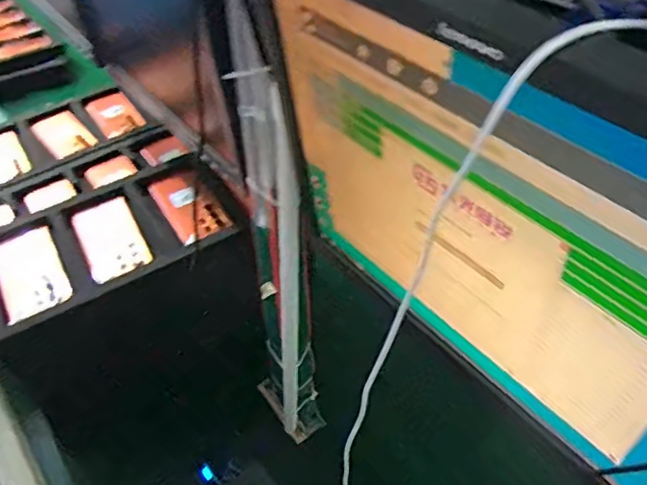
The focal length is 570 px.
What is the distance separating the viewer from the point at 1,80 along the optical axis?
5.338ft

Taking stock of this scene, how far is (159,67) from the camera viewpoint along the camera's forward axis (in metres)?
1.522

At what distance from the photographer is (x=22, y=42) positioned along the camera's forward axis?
1749 millimetres

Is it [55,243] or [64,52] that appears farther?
[64,52]

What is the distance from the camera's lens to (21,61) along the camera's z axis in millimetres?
1656

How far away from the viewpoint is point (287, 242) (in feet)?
2.074

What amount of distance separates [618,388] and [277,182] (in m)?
0.342

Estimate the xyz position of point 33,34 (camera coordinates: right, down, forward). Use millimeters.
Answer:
(-956, -685, 1854)

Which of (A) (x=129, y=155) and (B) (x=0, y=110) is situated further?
(B) (x=0, y=110)

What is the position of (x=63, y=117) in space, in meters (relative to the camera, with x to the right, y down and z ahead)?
(-0.584, -0.281, 1.267)

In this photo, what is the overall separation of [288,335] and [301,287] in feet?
0.278

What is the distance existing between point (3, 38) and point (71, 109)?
808 mm

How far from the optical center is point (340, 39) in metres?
0.349

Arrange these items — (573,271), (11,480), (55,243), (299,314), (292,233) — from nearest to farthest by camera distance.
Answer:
(573,271) → (292,233) → (299,314) → (55,243) → (11,480)

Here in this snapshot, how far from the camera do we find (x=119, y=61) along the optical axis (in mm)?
1690

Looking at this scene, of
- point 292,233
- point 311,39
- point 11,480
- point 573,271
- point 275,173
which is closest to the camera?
point 573,271

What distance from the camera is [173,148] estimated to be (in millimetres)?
1209

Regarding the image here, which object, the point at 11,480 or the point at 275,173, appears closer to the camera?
the point at 275,173

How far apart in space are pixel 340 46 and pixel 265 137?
20.1 cm

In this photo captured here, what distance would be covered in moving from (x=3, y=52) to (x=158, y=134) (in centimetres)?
90.6

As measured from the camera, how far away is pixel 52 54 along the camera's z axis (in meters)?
1.712

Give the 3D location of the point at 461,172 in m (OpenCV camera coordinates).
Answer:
(0.064, -0.033, 0.263)

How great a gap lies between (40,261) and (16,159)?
0.513 m
